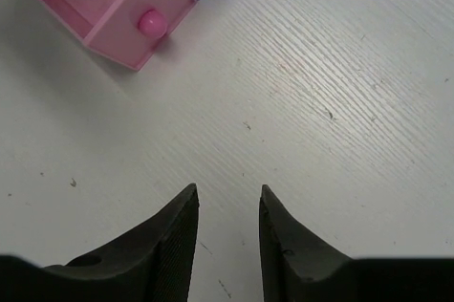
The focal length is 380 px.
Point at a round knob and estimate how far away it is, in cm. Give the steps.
Location: (153, 24)
Opposite edges: (143, 15), (164, 36)
Size in pixels = √((164 − 143)² + (36 − 15)²) = 30 px
Actual size ≈ 1.9 cm
Depth = focal length × actual size ÷ size in pixels = 380 × 1.9 ÷ 30 = 24.1 cm
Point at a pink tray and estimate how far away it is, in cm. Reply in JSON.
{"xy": [100, 3], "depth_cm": 30.1}
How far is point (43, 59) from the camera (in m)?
0.312
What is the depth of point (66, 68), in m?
0.308
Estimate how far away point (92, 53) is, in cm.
30.5
